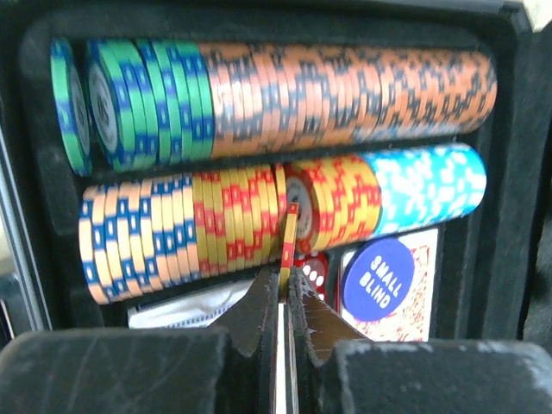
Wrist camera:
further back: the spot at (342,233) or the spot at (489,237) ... The spot at (489,237).
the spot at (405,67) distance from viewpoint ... 15.0 cm.
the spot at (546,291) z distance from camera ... 20.4 cm.
